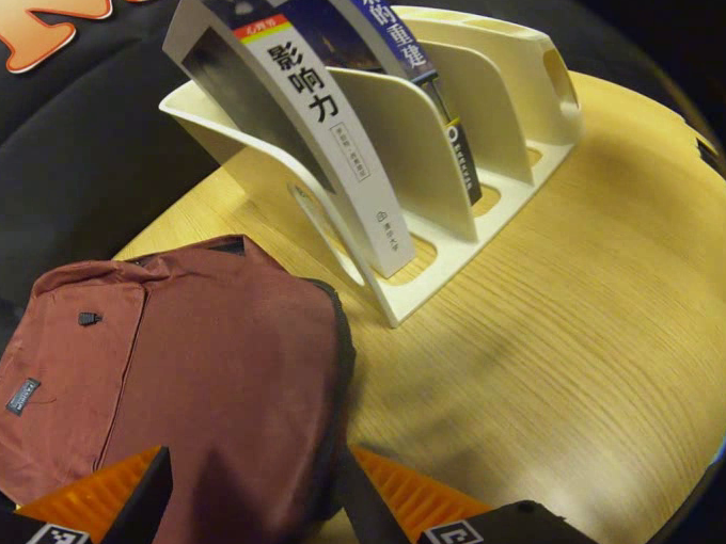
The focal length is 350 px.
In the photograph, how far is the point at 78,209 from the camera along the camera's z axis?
40.8 centimetres

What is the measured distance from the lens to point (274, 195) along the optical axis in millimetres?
218

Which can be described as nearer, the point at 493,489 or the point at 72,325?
the point at 493,489

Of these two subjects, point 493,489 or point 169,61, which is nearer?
point 493,489

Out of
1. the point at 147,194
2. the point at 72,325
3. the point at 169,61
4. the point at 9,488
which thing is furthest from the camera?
the point at 147,194

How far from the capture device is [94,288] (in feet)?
0.841

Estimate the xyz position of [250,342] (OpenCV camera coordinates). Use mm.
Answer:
(-66, 48, 190)

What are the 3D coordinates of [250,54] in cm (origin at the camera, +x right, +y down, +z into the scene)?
(-4.0, -12.3, 13.0)

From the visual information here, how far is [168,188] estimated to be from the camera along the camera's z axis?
519 mm

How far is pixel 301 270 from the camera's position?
29.6 centimetres

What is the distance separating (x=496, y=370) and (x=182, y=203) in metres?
0.541

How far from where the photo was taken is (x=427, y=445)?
156 mm

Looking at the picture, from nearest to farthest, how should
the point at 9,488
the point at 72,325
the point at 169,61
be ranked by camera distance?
1. the point at 9,488
2. the point at 72,325
3. the point at 169,61

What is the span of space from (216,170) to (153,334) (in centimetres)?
46.3

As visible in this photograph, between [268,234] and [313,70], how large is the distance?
229 millimetres

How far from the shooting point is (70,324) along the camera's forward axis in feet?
0.779

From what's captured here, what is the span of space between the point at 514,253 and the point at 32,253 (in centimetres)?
66.4

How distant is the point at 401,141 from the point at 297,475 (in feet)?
0.741

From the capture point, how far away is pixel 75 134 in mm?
344

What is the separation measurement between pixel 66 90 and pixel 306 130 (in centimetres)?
45.7

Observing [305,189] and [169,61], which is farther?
[169,61]

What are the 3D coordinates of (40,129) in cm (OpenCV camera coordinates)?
(-43.3, -27.5, 29.4)

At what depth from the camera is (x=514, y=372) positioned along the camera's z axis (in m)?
0.169
